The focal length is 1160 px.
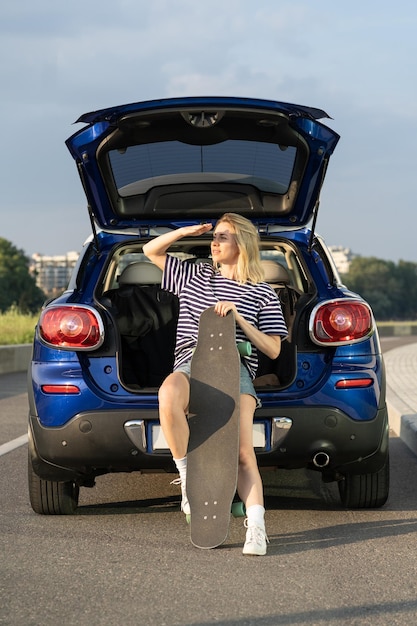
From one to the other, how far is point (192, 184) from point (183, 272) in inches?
46.7

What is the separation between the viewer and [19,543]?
549 cm

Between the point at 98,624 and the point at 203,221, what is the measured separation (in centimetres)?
356

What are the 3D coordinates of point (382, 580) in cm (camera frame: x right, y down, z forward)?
(71, 110, 473)

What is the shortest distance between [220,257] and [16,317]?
25.4m

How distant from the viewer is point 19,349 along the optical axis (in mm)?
22641

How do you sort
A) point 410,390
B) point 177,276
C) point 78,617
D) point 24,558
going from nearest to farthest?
1. point 78,617
2. point 24,558
3. point 177,276
4. point 410,390

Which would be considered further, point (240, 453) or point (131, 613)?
point (240, 453)

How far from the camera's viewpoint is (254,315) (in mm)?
5781

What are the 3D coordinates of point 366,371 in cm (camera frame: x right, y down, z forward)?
(82, 30, 597)

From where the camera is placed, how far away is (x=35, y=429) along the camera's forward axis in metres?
5.91

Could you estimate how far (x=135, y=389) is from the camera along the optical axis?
5.88m

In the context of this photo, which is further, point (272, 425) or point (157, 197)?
point (157, 197)

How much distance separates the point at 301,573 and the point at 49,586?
1.05 metres

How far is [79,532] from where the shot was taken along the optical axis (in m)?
5.81

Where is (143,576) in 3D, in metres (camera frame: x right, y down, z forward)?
(-0.27, 1.10, 4.81)

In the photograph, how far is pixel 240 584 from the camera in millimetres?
4656

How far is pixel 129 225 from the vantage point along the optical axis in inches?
279

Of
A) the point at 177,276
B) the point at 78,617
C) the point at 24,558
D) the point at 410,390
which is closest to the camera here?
the point at 78,617

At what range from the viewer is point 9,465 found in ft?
27.3

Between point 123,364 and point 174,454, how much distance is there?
1029 mm

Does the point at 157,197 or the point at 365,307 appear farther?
the point at 157,197

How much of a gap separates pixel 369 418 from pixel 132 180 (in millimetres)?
2196
